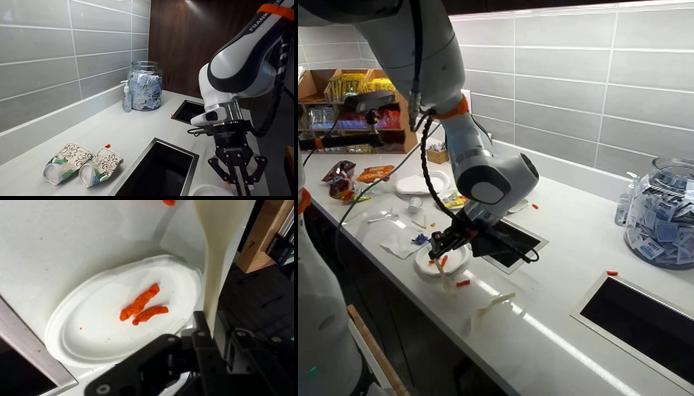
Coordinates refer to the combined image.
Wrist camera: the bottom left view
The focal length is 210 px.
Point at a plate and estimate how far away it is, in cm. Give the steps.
Pixel: (91, 326)
Edges: (47, 349), (199, 270)
Span in the image = √((199 - 47)² + (349 - 270)²) = 171 px
Real span ≈ 14.0 cm
Depth = focal length × real span / span in the image = 210 × 14.0 / 171 = 17.2 cm
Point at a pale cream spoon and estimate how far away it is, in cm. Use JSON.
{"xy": [214, 257], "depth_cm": 14.9}
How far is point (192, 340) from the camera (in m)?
0.12
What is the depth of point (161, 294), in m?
0.21
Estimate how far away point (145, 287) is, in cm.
18.7
